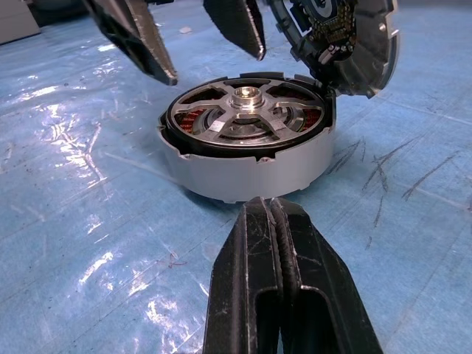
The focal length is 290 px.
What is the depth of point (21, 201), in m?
0.17
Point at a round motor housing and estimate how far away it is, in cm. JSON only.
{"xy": [246, 136], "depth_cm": 12.6}
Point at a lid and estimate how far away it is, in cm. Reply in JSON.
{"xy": [344, 40], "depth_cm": 12.7}
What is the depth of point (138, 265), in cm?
12.8
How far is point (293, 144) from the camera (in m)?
0.12
